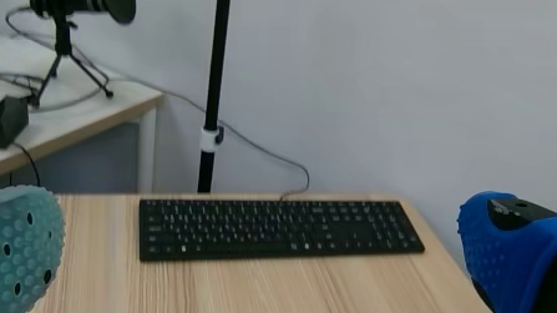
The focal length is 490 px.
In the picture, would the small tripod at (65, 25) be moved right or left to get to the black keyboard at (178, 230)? right
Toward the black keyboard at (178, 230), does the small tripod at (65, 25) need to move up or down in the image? down
